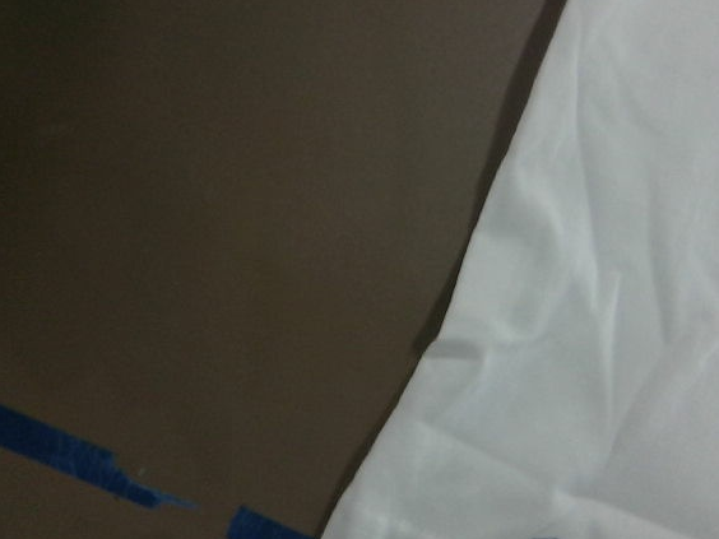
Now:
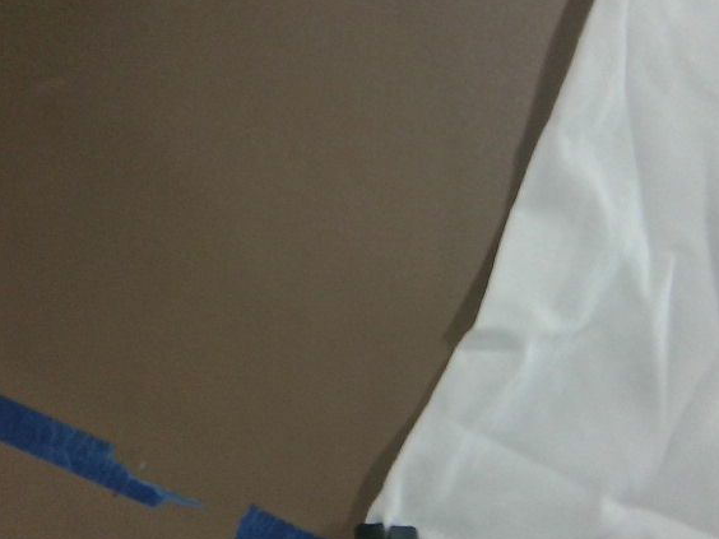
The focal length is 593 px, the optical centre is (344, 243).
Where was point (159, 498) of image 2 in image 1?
[157, 501]
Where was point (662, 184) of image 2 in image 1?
[608, 210]
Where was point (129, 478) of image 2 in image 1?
[129, 483]
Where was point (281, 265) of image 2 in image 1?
[265, 288]
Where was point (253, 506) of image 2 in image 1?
[242, 507]
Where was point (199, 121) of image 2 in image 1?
[190, 158]
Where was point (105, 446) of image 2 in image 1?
[107, 454]
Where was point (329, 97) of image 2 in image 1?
[309, 135]
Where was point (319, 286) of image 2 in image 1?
[300, 306]
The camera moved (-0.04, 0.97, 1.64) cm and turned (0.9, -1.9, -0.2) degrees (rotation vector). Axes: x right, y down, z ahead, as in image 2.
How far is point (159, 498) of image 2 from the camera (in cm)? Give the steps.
In image 1: (157, 501)
Lens distortion: small
Corrected for the turn = (157, 501) rotated by (-0.9, 1.9, 0.2) degrees = (176, 509)
Shift in x = 176 - 159 = 17 px
Pixels from centre = 176 - 344 = -168 px
Depth = (focal length · move right - pixels from centre · move ahead) / shift = (593 · (-0.04) - (-168) · 1.64) / 17 = (-23.72 - (-275.52)) / 17 = 251.8 / 17 = 14.8 cm
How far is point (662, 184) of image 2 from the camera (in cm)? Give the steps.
In image 1: (608, 210)
Lens distortion: small
Corrected for the turn = (608, 210) rotated by (-0.9, 1.9, 0.2) degrees = (632, 220)
Shift in y = 220 - 184 = 36 px
Pixels from centre = 220 - 243 = -23 px
Depth = (focal length · move down - pixels from centre · move ahead) / shift = (593 · 0.97 - (-23) · 1.64) / 36 = (575.21 - (-37.72)) / 36 = 612.93 / 36 = 17.0 cm
